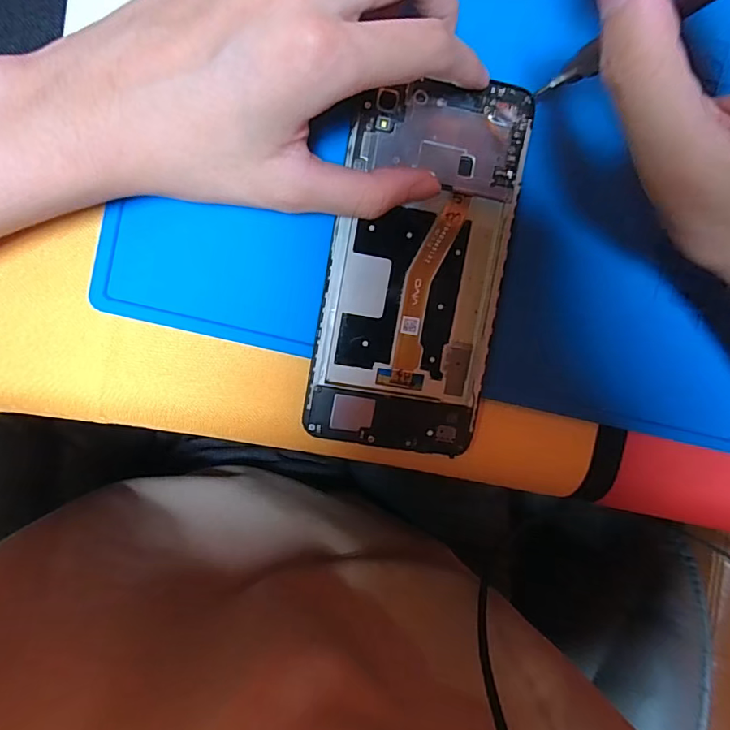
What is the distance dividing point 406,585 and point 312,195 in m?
0.284

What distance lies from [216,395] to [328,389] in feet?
0.155

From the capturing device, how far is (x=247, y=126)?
14.4 cm

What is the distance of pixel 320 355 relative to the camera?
0.192m

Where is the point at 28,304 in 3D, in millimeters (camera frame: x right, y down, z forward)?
(-130, -24, 182)

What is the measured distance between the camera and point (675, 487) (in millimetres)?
287

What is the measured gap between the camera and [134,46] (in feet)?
0.457

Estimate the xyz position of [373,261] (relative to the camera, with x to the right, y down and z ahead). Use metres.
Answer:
(0.003, -0.042, 0.192)

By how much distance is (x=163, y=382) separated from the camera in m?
0.194

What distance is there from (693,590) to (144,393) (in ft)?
1.766

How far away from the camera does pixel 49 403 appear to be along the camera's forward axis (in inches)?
7.55

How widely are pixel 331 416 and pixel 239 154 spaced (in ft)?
0.332

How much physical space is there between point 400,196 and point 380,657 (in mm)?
262

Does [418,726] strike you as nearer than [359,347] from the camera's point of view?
No

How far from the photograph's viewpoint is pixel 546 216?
0.660ft

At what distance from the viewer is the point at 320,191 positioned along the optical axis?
166 mm

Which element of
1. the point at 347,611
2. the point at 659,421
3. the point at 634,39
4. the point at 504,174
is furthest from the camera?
the point at 347,611

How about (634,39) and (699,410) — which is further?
(699,410)

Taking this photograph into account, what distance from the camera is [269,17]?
0.130 m

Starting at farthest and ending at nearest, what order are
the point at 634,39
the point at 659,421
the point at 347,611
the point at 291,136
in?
1. the point at 347,611
2. the point at 659,421
3. the point at 291,136
4. the point at 634,39

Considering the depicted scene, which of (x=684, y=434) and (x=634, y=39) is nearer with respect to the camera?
(x=634, y=39)

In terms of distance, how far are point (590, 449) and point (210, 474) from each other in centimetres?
29.1

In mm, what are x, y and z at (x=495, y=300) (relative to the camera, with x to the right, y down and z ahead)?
(53, -27, 199)
